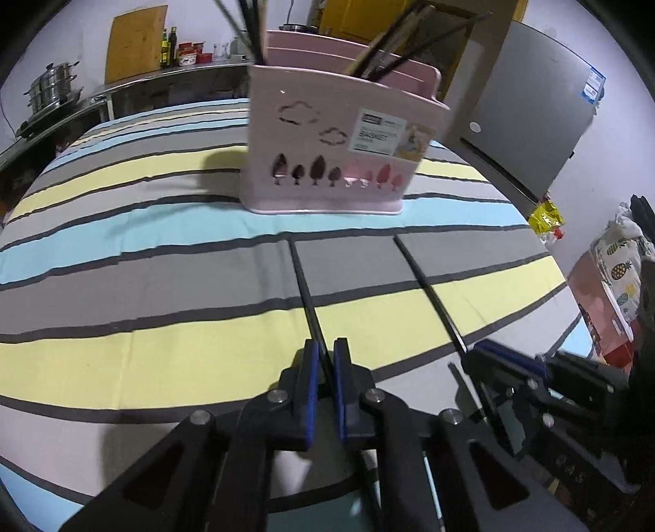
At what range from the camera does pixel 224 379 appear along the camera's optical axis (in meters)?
0.109

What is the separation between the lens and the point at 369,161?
17.1 centimetres

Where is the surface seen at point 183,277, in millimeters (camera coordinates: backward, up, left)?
(-135, 2, 84)

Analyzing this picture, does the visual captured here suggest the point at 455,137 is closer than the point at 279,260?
No

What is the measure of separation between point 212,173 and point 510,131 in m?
1.180

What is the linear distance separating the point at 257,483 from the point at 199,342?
0.088m

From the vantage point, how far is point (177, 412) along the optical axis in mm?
93

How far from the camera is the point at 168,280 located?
0.131 m

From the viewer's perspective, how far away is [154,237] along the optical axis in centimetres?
14.6

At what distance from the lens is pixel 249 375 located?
0.371ft

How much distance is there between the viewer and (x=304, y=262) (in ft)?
0.528

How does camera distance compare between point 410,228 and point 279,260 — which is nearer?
point 279,260

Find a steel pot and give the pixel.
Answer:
(51, 88)

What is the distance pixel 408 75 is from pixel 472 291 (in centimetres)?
20.2

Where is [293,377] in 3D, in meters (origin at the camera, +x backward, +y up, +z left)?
(-0.094, -0.038, 0.012)

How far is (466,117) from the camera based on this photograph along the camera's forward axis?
201.4 cm

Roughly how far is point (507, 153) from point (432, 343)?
1.147 meters

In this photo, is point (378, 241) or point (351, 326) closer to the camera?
point (351, 326)
